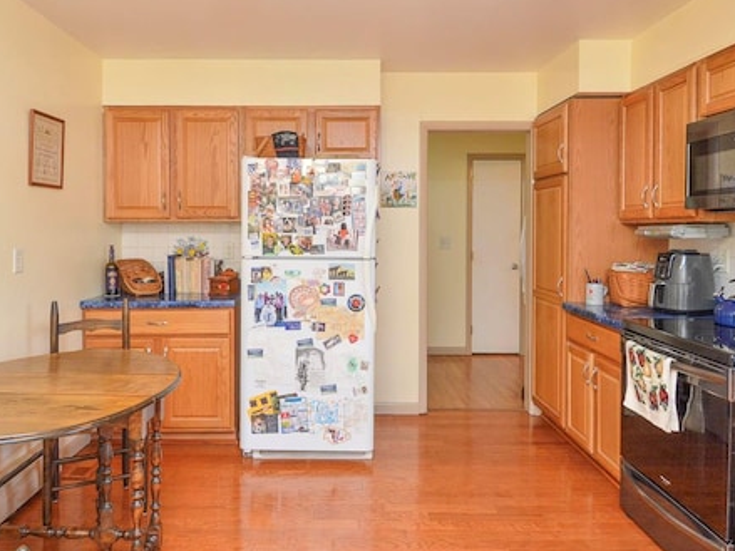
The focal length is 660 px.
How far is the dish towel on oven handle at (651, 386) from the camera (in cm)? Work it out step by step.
Opposite edges: (627, 340), (678, 431)
Physical size ≈ 40.1 cm
Apparent size = √((678 − 627)² + (431 − 340)²) = 104 px
Distance from the camera = focal length × physical size ÷ apparent size = 660 × 40.1 ÷ 104 = 254.5 cm
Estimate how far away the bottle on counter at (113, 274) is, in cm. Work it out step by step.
Opposite edges: (110, 244), (113, 298)
Physical size ≈ 32.4 cm
Apparent size = √((113 − 110)² + (298 − 244)²) = 54 px
Distance from the camera = focal length × physical size ÷ apparent size = 660 × 32.4 ÷ 54 = 396.0 cm
